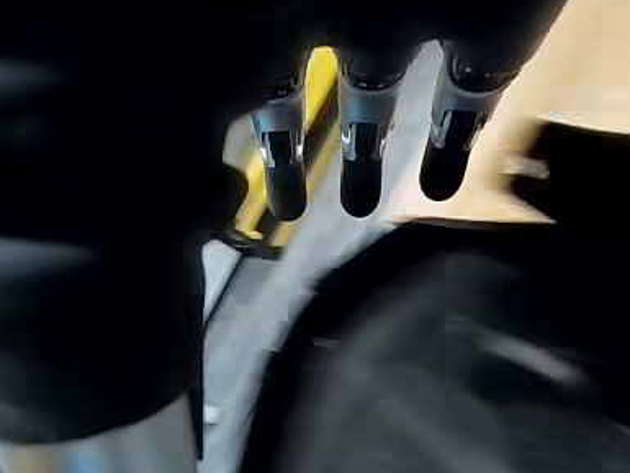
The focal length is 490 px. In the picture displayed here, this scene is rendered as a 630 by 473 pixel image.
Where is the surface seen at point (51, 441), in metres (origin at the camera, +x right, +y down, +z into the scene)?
(-0.040, 0.031, 0.074)

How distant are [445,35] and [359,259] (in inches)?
6.76

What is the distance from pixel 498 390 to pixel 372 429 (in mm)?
58

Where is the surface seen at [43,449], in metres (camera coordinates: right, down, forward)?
(-0.042, 0.033, 0.074)

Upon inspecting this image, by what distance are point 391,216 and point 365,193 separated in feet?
0.291

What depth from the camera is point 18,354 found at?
0.065 m

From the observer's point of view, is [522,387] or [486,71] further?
[522,387]

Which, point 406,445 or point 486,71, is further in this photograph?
point 406,445

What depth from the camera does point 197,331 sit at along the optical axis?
3.22 inches

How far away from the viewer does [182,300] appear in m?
0.073

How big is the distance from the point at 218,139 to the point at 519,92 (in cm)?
18.3

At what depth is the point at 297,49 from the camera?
65 mm

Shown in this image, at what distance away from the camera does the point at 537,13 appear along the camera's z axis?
2.87 inches

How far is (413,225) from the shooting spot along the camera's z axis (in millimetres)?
231

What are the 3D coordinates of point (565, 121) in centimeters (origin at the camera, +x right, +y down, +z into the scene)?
(9.5, -4.3, 19.1)

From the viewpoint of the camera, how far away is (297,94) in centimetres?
12.3

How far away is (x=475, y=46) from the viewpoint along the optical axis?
7.9 cm

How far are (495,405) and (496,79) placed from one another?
0.129 meters

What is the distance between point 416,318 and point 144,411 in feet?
0.524

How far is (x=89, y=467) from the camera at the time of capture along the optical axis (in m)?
0.077
